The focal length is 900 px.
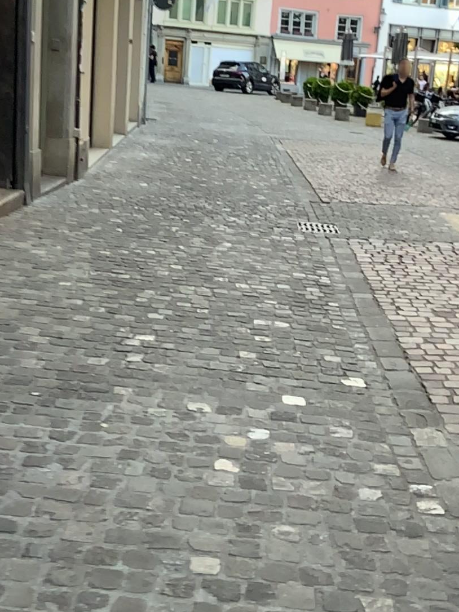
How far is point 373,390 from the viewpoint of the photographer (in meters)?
3.90

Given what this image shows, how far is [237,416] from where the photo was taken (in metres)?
3.49

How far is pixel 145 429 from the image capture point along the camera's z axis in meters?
3.30

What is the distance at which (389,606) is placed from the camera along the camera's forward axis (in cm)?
235

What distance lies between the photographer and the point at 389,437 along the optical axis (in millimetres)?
3426

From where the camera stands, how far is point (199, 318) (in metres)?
4.71

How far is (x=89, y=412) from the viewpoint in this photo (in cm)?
340

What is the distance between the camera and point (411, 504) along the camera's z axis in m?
2.90

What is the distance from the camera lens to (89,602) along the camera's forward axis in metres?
2.25
